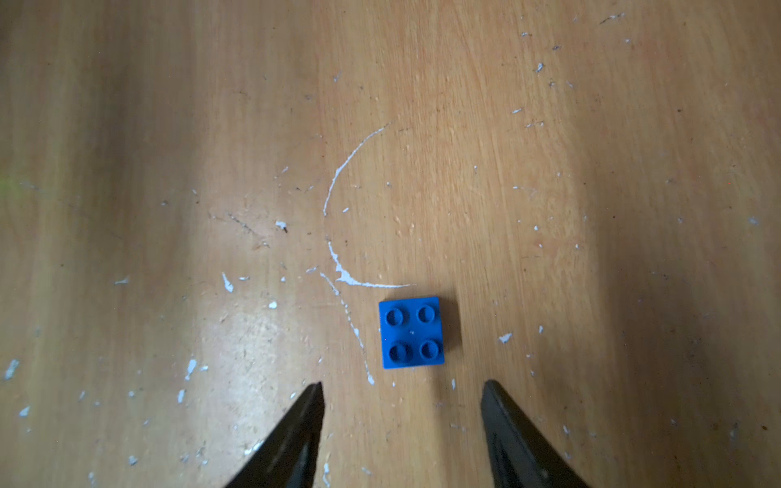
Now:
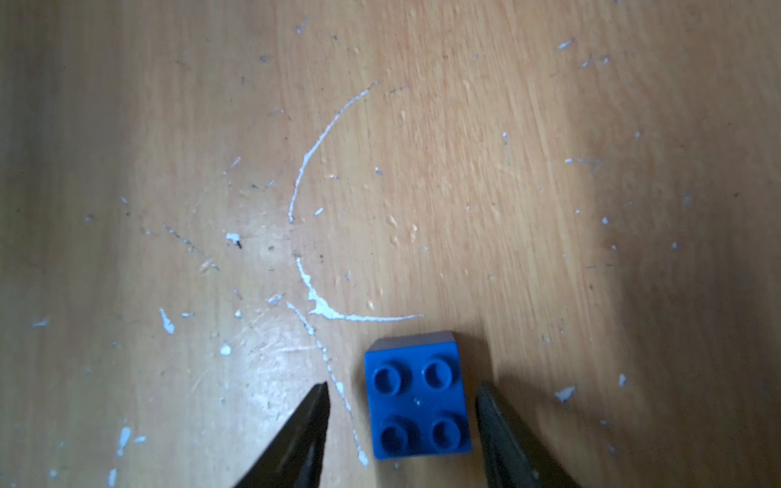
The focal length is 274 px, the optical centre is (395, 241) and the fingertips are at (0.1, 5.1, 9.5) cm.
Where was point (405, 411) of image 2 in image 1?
[404, 338]
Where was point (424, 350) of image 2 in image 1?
[418, 301]
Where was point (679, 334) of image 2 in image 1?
[576, 302]
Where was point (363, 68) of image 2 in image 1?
[381, 112]
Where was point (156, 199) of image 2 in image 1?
[220, 193]
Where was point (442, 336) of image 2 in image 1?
[429, 295]
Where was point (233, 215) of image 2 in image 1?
[281, 208]
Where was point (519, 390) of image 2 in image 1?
[476, 335]
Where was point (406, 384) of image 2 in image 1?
[406, 320]
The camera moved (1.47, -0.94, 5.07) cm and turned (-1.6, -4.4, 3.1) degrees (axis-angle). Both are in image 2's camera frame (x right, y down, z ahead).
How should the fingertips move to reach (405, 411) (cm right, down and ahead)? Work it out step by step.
Match in image 1: (404, 338)
Lens distortion: small
Without the rotation = (404, 338) rotated by (1.6, 4.4, -3.1) degrees = (430, 329)
Shift in y = 329 - 411 = -82 px
Pixels from centre = 329 - 241 = 88 px
Depth = (focal length * move down - pixels from centre * move ahead) / shift = (274 * (-0.94) - 88 * 5.07) / (-82) = (-257.56 - 446.16) / (-82) = -703.72 / (-82) = 8.6 cm
Right of the camera ~ 0.3 cm
Down from the camera ~ 5.0 cm
From the fingertips = (right, down, depth) - fingertips = (0.3, 5.0, 8.6) - (0.1, 5.1, 9.5) = (0.2, -0.1, -0.9) cm
Is that point where the fingertips would close? yes
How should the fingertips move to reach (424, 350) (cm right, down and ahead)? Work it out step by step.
Match in image 1: (418, 301)
Lens distortion: small
Without the rotation = (418, 301) rotated by (1.6, 4.4, -3.1) degrees = (442, 292)
Shift in y = 292 - 350 = -58 px
Pixels from centre = 292 - 241 = 51 px
Depth = (focal length * move down - pixels from centre * move ahead) / shift = (274 * (-0.94) - 51 * 5.07) / (-58) = (-257.56 - 258.57) / (-58) = -516.13 / (-58) = 8.9 cm
Right of the camera ~ 1.0 cm
Down from the camera ~ 3.3 cm
From the fingertips = (right, down, depth) - fingertips = (1.0, 3.3, 8.9) - (0.1, 5.1, 9.5) = (0.9, -1.8, -0.6) cm
Is that point where the fingertips would close? no
